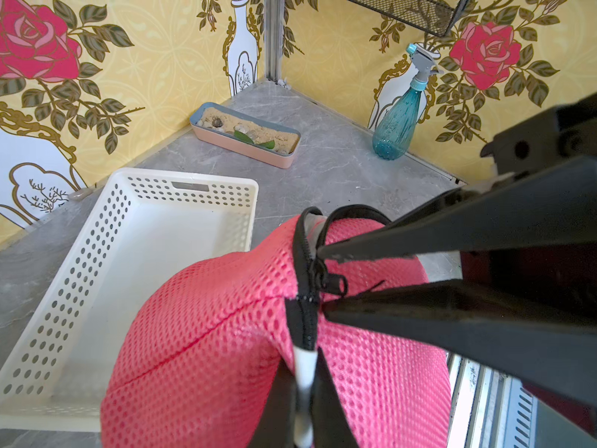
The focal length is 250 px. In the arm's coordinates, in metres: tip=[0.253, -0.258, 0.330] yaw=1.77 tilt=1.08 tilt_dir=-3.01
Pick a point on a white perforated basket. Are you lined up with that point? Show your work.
White perforated basket: at (185, 176)
Spot straight below the gripper: (272, 392)
Offset right in the picture ≈ -0.178 m
Offset up in the picture ≈ 0.308 m
Picture right, in the arm's axes = (cos(yaw), sin(yaw)) = (cos(1.77), sin(1.77)) = (-0.198, 0.980)
Picture up, in the arm's axes = (-sin(yaw), cos(yaw)) = (-0.980, -0.198)
Move = offset right * picture right + offset up * picture up = -0.178 * (-0.198, 0.980) + 0.308 * (-0.980, -0.198) = (-0.267, -0.235) m
Target = tip + move = (0.253, -0.258) + (-0.267, -0.235) = (-0.014, -0.493) m
Distance to move = sqrt((-0.267)^2 + (-0.235)^2) = 0.356 m
Lined up (within 0.02 m)? 0.356 >= 0.02, so no
